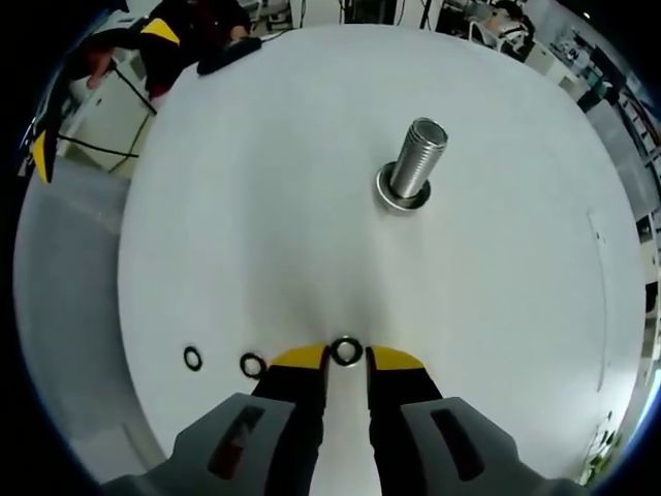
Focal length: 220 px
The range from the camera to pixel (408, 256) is 0.13 m.
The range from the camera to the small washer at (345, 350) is 0.12 m.
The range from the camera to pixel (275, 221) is 0.14 m.
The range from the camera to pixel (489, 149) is 0.16 m.
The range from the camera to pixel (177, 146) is 0.17 m.
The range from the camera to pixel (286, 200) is 0.14 m.
